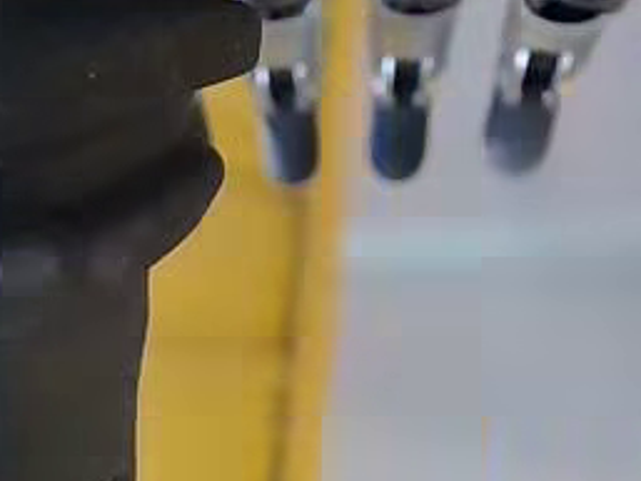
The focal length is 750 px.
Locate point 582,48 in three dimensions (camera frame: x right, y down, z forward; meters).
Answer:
(0.053, -0.039, 0.156)

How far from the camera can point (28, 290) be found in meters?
0.06

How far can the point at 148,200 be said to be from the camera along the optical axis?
0.07 metres

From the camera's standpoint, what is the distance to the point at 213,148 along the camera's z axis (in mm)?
81

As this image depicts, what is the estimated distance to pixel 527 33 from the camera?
0.511 feet

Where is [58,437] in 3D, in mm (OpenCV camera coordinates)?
(-26, 19, 73)

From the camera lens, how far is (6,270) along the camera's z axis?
0.06 meters

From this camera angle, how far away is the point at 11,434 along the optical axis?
70 mm

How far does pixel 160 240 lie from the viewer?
0.240ft

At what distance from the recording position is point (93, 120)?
0.201ft

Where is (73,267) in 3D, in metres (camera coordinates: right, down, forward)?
(-0.021, 0.002, 0.063)

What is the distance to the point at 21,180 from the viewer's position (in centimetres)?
6.1
